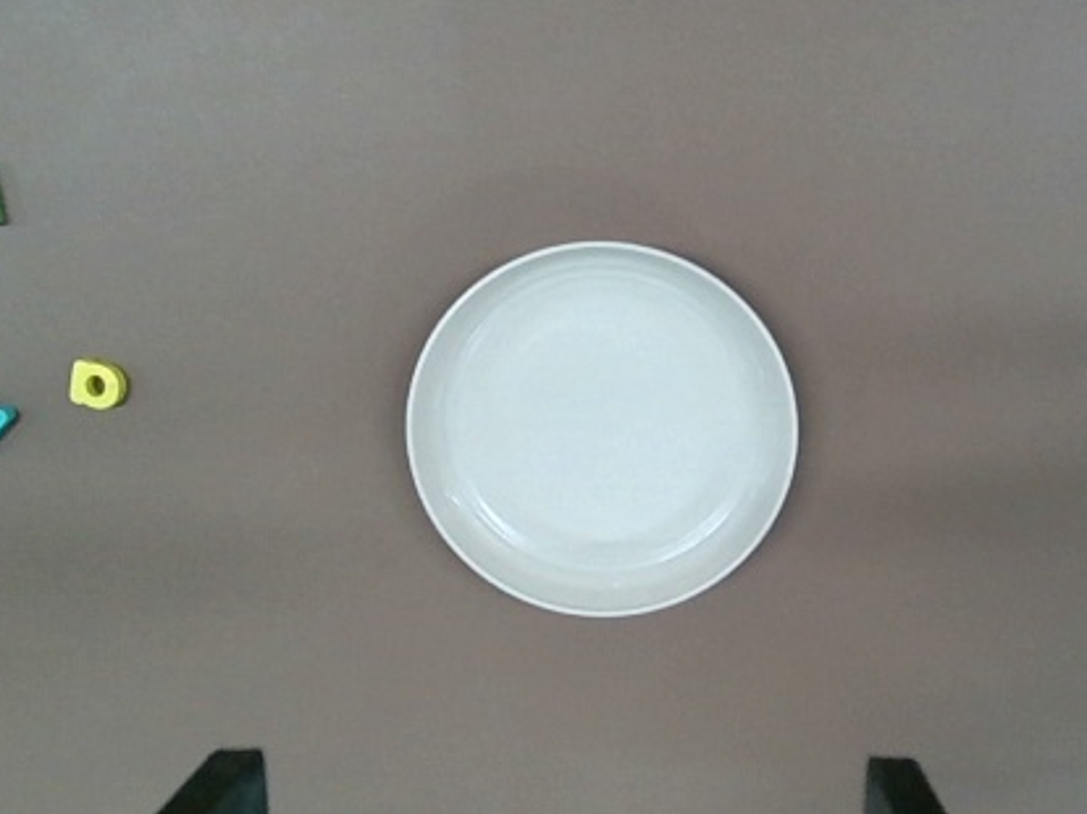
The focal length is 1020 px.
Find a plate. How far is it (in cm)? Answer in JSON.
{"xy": [602, 410], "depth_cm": 53.3}
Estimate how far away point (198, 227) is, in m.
0.515
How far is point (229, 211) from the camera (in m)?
0.513
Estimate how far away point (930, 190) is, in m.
0.506
